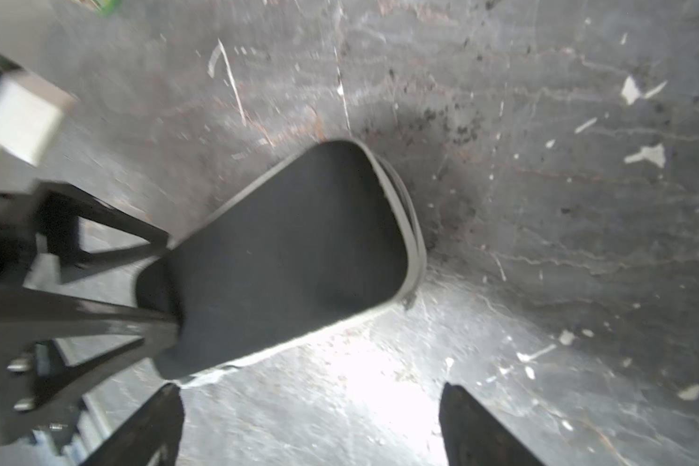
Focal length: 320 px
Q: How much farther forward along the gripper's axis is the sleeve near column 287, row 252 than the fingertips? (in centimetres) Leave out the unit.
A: 5.6
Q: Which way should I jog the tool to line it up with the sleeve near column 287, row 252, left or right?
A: left
